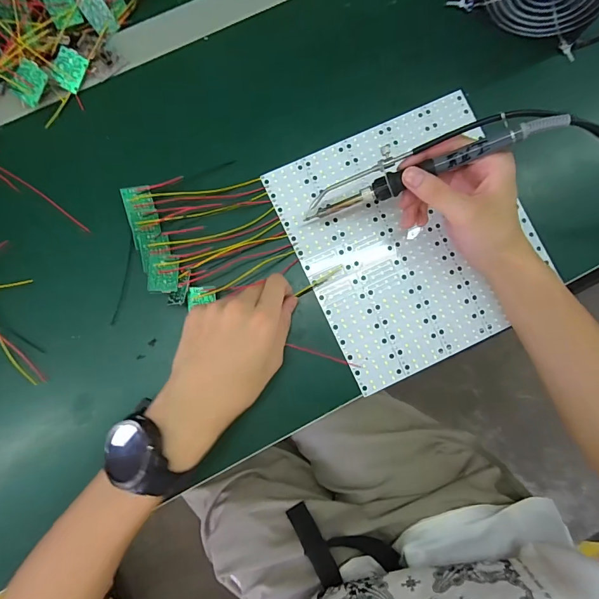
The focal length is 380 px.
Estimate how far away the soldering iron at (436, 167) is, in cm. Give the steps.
Edges: (304, 220), (566, 114)
True size parallel to the image plane ~ 23.7 cm
Size in pixels = sqrt((566 - 304)**2 + (220 - 114)**2) = 283 px
Depth = focal length * true size / size in pixels = 380 * 23.7 / 283 = 31.8 cm
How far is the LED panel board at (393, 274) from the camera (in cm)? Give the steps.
Edges: (356, 133), (459, 352)
True size parallel to the image plane ~ 24.0 cm
Size in pixels = sqrt((459 - 356)**2 + (352 - 133)**2) = 242 px
Depth = focal length * true size / size in pixels = 380 * 24.0 / 242 = 37.7 cm
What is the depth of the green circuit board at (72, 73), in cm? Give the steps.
Edges: (78, 52), (60, 87)
True size parallel to the image plane ~ 3.8 cm
Size in pixels = sqrt((78 - 60)**2 + (87 - 52)**2) = 39 px
Depth = focal length * true size / size in pixels = 380 * 3.8 / 39 = 37.0 cm
